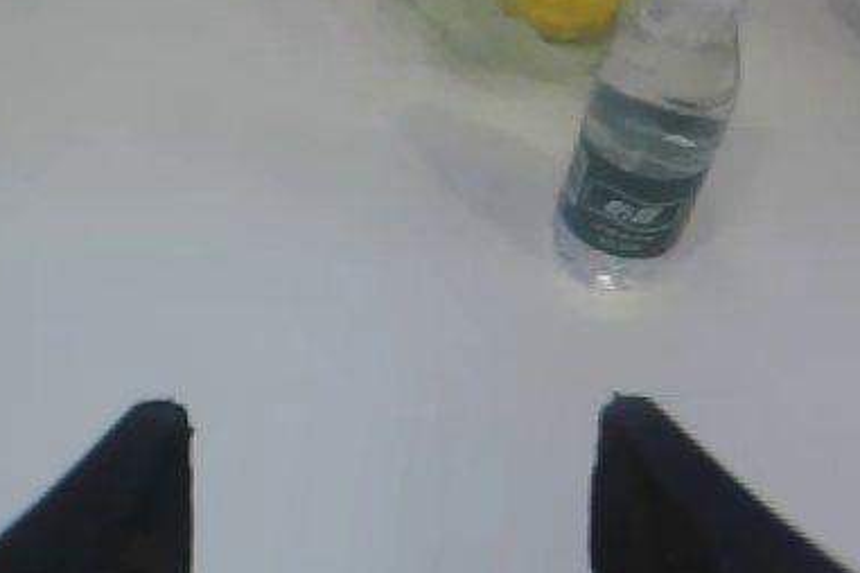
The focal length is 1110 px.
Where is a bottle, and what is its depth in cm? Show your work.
Pixel: (660, 109)
Opposite edges: (597, 84), (720, 134)
Span in the image = sqrt((720 - 597)^2 + (134 - 84)^2) = 133 px
Physical span ≈ 5.3 cm
Distance from the camera = focal length * physical span / span in the image = 1110 * 5.3 / 133 = 44.2 cm
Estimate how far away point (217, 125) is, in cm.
57.0
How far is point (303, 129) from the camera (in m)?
0.57
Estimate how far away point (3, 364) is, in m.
0.46
